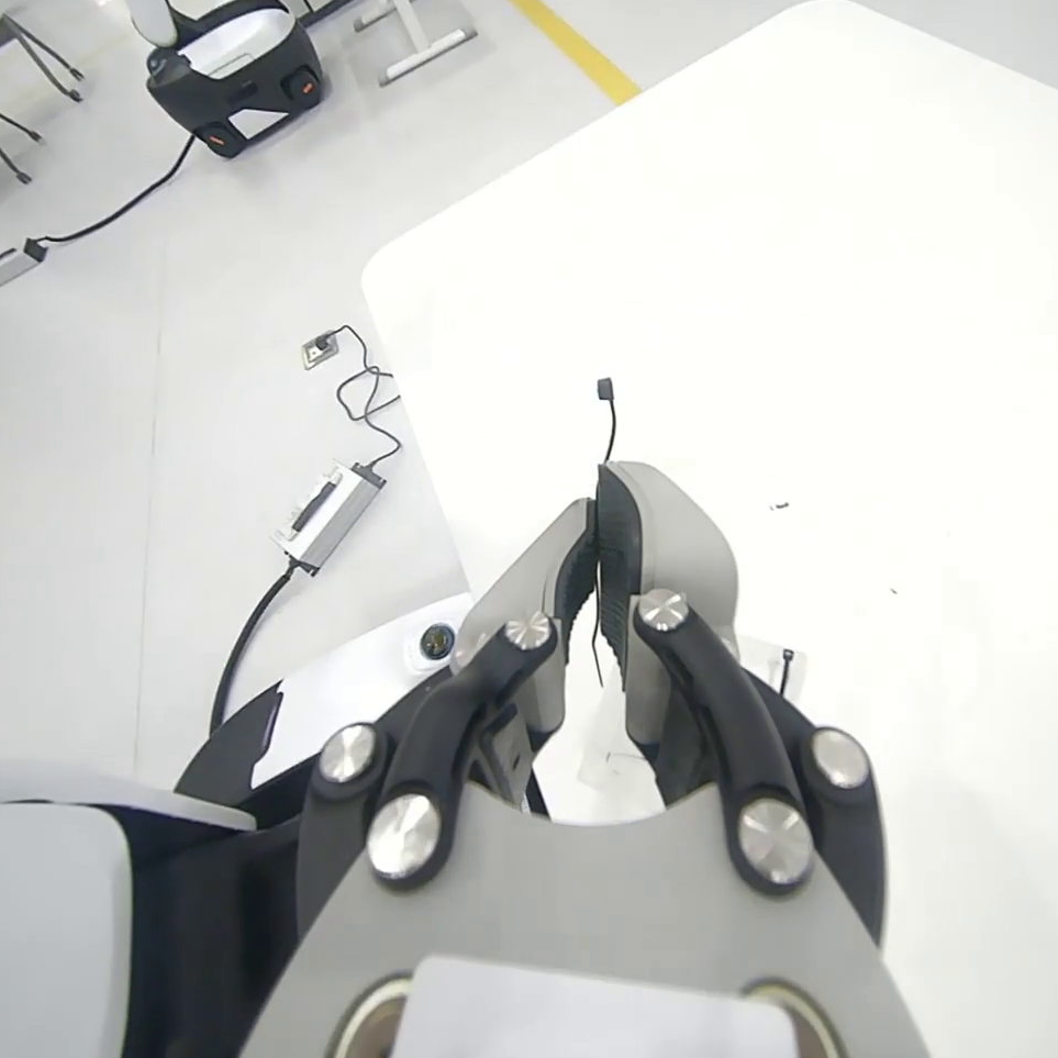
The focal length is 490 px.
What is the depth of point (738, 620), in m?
0.29
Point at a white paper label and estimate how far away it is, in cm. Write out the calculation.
Pixel: (489, 1034)
Endpoints: (400, 1032), (792, 1032)
Size in pixels = 792 - 400 = 392 px
Physical size ≈ 3.5 cm
Depth = focal length · physical size / size in pixels = 490 · 3.5 / 392 = 4.4 cm
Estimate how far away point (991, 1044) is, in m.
0.20
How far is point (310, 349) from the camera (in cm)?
158.5
